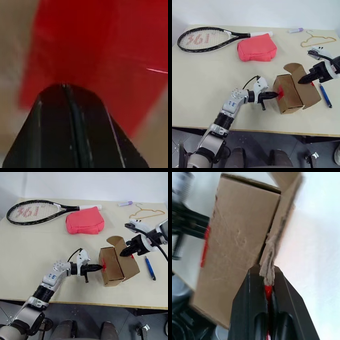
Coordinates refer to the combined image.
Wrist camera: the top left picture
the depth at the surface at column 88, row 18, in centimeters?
8.2cm

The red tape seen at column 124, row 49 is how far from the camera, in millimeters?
88mm

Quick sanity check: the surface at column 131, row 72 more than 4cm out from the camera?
Yes

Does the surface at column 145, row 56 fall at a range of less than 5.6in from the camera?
Yes

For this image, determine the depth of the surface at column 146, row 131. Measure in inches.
4.2in

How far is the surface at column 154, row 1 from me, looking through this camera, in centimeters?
8.1cm

